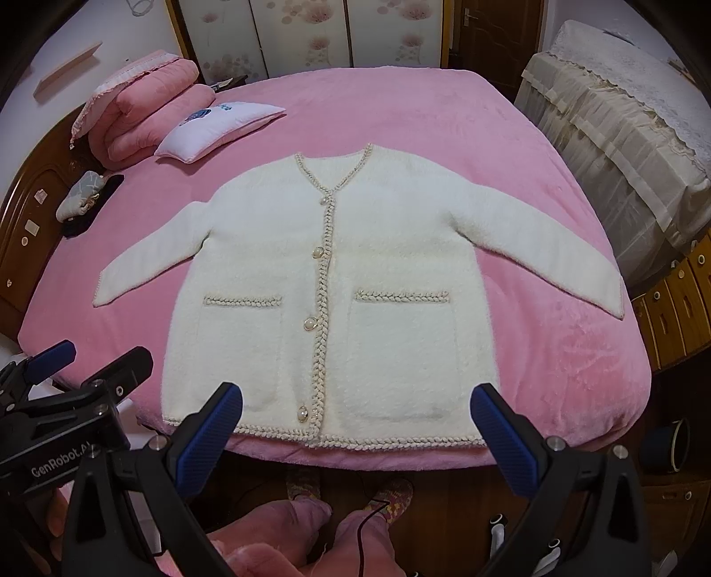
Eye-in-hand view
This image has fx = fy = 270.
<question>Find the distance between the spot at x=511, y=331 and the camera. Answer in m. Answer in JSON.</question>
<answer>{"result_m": 0.378}</answer>
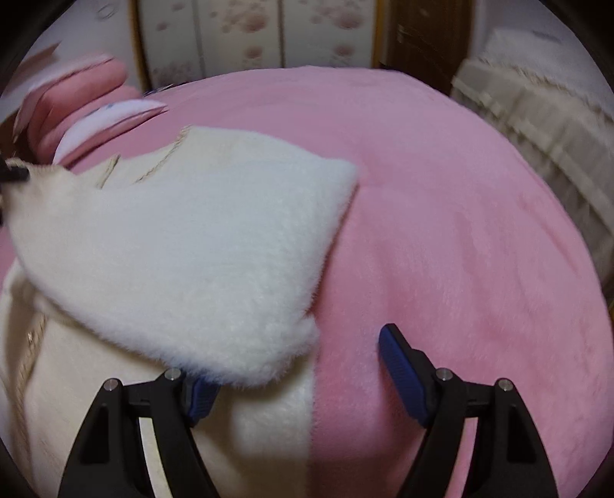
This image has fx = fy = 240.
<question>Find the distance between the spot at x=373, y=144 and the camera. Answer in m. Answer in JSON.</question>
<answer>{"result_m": 0.248}</answer>
